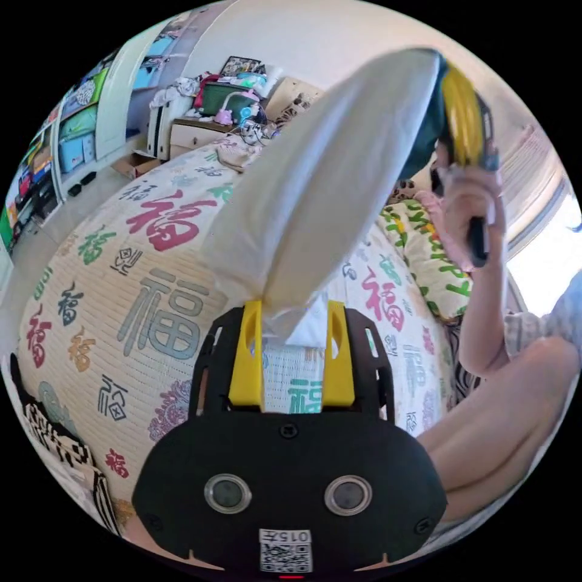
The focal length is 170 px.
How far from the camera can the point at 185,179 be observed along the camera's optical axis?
0.454 metres

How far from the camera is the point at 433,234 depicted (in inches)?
35.27

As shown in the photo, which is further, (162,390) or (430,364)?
(430,364)

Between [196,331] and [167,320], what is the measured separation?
0.059 meters

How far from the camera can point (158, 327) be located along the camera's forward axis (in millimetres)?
239

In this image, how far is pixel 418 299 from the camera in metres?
0.755

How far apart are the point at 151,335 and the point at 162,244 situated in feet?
0.700

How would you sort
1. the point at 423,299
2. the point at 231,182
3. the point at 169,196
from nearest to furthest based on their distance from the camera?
the point at 169,196 → the point at 231,182 → the point at 423,299

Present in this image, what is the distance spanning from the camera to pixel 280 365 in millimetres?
304

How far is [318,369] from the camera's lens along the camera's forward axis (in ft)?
1.084

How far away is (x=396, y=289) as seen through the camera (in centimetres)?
66.0

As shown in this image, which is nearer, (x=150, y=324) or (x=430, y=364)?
(x=150, y=324)

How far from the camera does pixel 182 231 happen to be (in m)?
0.348

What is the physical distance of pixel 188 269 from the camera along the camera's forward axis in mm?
313

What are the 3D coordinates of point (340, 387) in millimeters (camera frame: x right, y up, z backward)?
(20, -39, -65)

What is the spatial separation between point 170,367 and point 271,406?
7.23 inches

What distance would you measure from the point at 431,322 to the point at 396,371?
0.541m

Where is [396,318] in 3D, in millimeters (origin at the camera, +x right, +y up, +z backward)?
(374, -79, -553)

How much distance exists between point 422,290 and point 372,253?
437 millimetres

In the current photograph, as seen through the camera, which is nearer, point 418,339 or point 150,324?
point 150,324

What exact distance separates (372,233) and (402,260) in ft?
0.879

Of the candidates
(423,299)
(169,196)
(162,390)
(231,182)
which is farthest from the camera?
(423,299)

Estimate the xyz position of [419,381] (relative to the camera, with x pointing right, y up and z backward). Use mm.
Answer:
(441, -295, -456)
